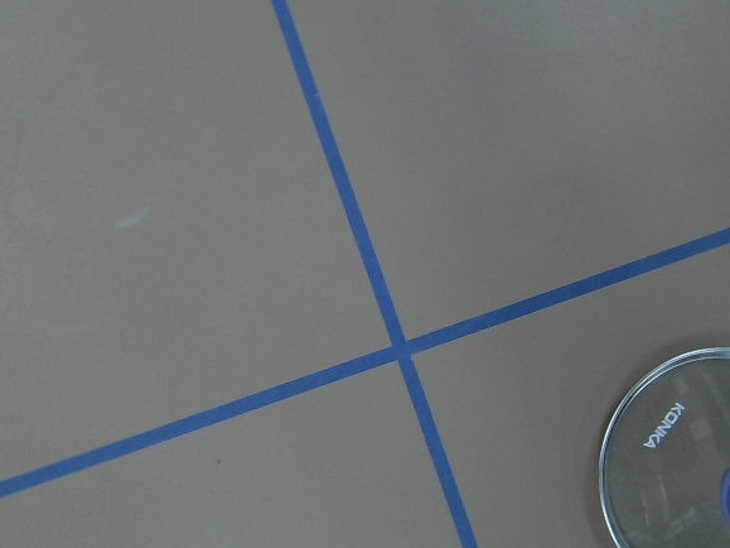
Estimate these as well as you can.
How far away does point x=614, y=543 sit from the point where this was shot? Use a full sentence.
=> Looking through the camera, point x=614, y=543 is about 390 mm away.
Depth to point x=474, y=35, please. Use a full sentence.
=> Point x=474, y=35 is at a depth of 407 mm.
please estimate depth for point x=492, y=352
Use a full sentence.
=> The z-distance from the camera to point x=492, y=352 is 396 mm.
I'd like the distance from the camera to point x=433, y=133. Use a full sentence.
=> Point x=433, y=133 appears at a camera distance of 403 mm.
Where along the depth axis is point x=715, y=383, counting from the camera? Use a full sentence.
=> Measured from the camera, point x=715, y=383 is 396 mm away.
